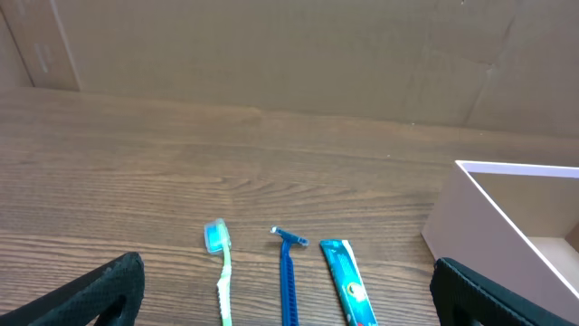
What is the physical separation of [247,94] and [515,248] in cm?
49.6

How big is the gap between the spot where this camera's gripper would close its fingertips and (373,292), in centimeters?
21.5

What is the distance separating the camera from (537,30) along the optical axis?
0.521m

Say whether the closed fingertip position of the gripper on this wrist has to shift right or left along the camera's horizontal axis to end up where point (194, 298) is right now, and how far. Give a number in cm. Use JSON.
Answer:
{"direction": "left", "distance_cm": 8.2}

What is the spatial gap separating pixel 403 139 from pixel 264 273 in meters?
0.388

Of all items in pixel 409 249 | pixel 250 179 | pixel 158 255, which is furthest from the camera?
pixel 250 179

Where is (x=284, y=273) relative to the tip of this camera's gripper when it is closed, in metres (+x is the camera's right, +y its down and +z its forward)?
(-0.005, 0.070, 0.183)

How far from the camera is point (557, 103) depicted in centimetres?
59.4

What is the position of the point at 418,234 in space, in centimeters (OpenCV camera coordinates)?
(15.1, 8.4, 34.6)

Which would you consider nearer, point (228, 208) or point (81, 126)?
point (228, 208)

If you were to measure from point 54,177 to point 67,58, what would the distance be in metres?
0.321

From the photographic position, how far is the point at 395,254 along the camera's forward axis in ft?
1.043

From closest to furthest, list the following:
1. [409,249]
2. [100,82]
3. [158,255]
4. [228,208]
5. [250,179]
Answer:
[158,255] < [409,249] < [228,208] < [250,179] < [100,82]

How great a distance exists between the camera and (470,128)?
24.67 inches

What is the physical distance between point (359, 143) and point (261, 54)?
0.246m

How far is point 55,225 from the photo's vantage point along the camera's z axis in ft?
1.005

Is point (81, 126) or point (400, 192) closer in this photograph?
point (400, 192)

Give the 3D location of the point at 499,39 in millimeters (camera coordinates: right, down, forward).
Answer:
(381, -227, 529)

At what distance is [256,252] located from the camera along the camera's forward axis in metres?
0.302

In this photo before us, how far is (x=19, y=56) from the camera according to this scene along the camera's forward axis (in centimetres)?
57.1

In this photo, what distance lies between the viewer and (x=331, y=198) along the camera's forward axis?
0.386m

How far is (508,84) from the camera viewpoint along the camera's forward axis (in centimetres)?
57.5

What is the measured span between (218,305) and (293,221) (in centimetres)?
12.6

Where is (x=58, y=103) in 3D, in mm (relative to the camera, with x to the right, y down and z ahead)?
(-436, -113, 545)

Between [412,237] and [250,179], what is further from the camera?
[250,179]

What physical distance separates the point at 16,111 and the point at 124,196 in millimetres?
340

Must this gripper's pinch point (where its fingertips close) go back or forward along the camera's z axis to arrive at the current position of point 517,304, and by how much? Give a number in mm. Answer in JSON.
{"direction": "back", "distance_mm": 31}
